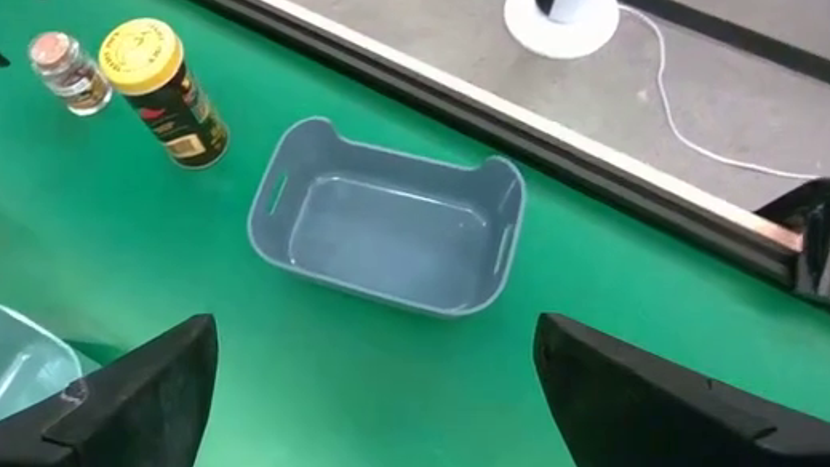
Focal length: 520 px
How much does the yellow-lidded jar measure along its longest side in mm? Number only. 112
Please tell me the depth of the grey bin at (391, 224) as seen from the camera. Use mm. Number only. 367
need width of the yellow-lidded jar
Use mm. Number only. 43
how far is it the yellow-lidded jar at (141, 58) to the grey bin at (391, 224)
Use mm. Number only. 192
